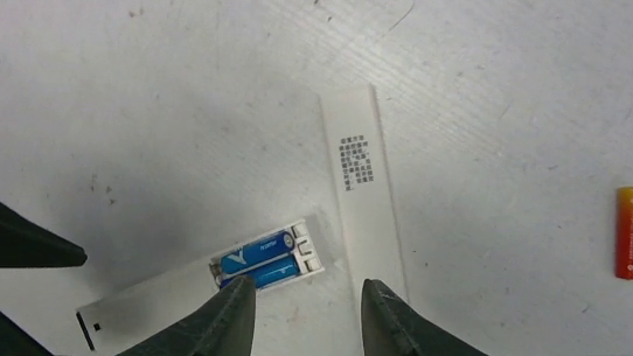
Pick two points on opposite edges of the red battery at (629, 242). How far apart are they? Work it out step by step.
Physical size ≈ 4.3 cm
Edge pixels: (629, 279), (631, 187)
Apparent size = √((631 - 629)² + (279 - 187)²) = 92 px
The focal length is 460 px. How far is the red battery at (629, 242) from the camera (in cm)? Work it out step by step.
Depth = focal length × physical size / apparent size = 460 × 4.3 / 92 = 21.5 cm
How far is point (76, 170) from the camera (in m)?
0.280
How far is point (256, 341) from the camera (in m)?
0.267
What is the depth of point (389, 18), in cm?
22.8
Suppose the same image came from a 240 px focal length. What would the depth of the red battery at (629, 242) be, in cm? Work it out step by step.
Depth = focal length × physical size / apparent size = 240 × 4.3 / 92 = 11.2 cm
